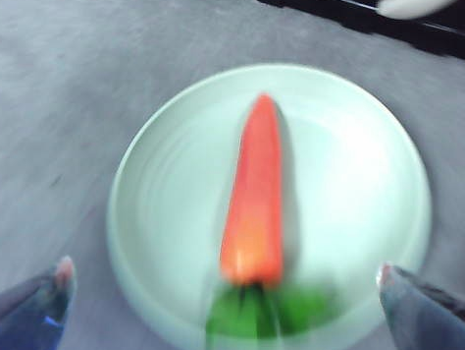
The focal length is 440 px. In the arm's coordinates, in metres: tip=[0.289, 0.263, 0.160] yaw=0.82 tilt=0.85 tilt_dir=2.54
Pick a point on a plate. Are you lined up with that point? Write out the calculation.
Plate: at (349, 180)
Spot straight below the gripper: (263, 332)
Offset right in the image ≈ 0.057 m
Offset up in the image ≈ 0.098 m
Image right, in the arm's axes = (cos(yaw), sin(yaw)) = (cos(0.82), sin(0.82)) = (0.682, 0.731)
Image up, in the arm's axes = (-sin(yaw), cos(yaw)) = (-0.731, 0.682)
Move = offset right · image right + offset up · image up = 0.057 · (0.682, 0.731) + 0.098 · (-0.731, 0.682) = (-0.033, 0.109) m
New position = tip + move = (0.289, 0.263) + (-0.033, 0.109) = (0.256, 0.372) m
Distance to move = √((-0.033)² + 0.109²) = 0.114 m
Lined up (within 0.02 m)? 0.114 ≥ 0.02, so no
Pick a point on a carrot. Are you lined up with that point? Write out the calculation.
Carrot: at (256, 191)
Spot straight below the gripper: (263, 332)
Offset right in the image ≈ -0.001 m
Offset up in the image ≈ 0.081 m
Image right, in the arm's axes = (cos(yaw), sin(yaw)) = (cos(0.82), sin(0.82)) = (0.682, 0.731)
Image up, in the arm's axes = (-sin(yaw), cos(yaw)) = (-0.731, 0.682)
Move = offset right · image right + offset up · image up = -0.001 · (0.682, 0.731) + 0.081 · (-0.731, 0.682) = (-0.060, 0.055) m
New position = tip + move = (0.289, 0.263) + (-0.060, 0.055) = (0.229, 0.318) m
Distance to move = √((-0.060)² + 0.055²) = 0.081 m
Lined up (within 0.02 m)? 0.081 ≥ 0.02, so no
